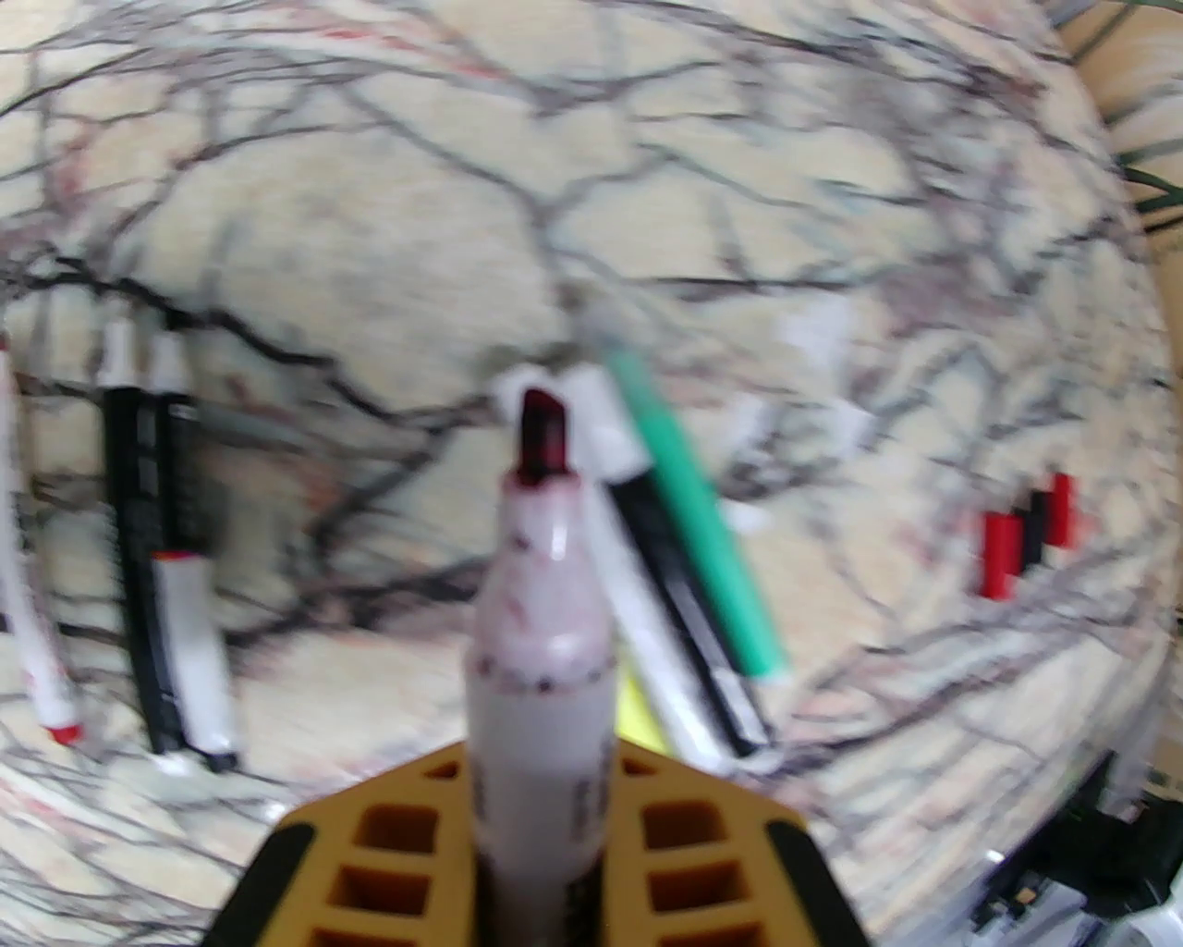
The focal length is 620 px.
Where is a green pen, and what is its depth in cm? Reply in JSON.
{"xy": [688, 495], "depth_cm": 17.2}
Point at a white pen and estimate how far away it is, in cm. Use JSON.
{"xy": [51, 688], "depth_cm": 12.6}
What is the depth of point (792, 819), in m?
0.06
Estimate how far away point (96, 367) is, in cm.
14.7
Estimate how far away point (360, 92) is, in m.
0.17
